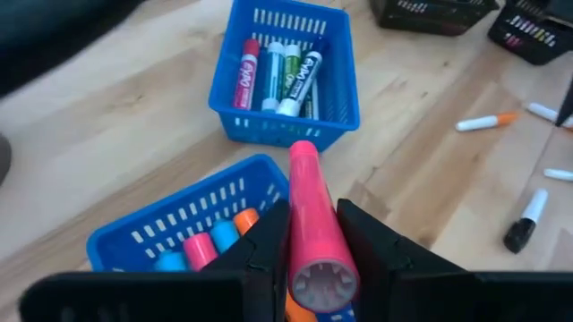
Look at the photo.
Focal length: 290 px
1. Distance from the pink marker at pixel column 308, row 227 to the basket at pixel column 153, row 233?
approx. 12.6 cm
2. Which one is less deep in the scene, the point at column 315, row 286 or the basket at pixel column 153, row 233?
the point at column 315, row 286
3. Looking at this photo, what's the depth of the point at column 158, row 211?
approx. 16.4 cm
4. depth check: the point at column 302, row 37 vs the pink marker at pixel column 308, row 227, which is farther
the point at column 302, row 37
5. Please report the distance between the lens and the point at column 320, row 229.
approx. 8.5 cm
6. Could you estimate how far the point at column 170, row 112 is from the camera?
approx. 26.4 cm
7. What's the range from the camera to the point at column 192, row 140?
approx. 25.3 cm
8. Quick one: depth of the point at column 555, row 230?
approx. 27.1 cm
